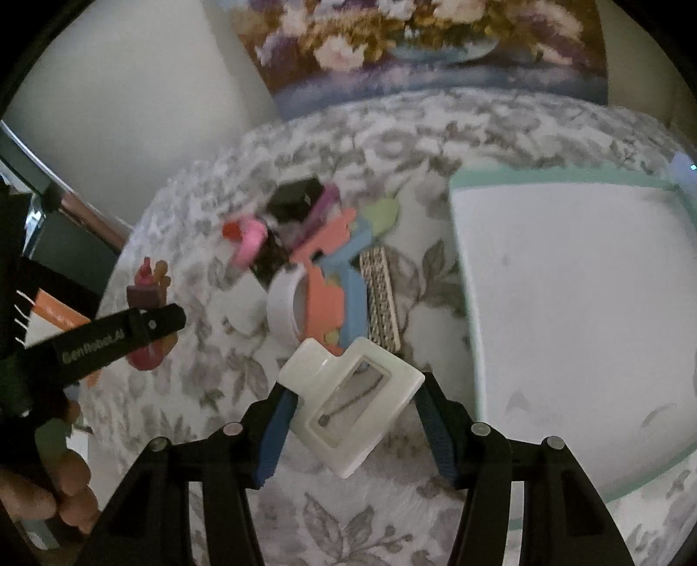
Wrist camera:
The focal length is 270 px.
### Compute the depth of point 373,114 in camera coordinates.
Approximately 31 cm.

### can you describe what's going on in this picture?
a black gripper is holding a white squarish plastic piece with an opening in the middle, above a fabric surface with a grey floral print. a pile of small colorful items sits just beyond it, and a white tray or board with a green edge is on the right. part of a hand shows at the lower left, and there's a flower painting at the top.

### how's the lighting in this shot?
it's fairly dim and muted, with dark corners around the frame.

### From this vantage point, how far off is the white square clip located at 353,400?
Approximately 17 cm.

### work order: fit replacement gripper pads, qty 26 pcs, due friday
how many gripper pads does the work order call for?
it calls for 26 pcs.

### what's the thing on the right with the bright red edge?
its edge is green, not red; it looks like a white tray or board.

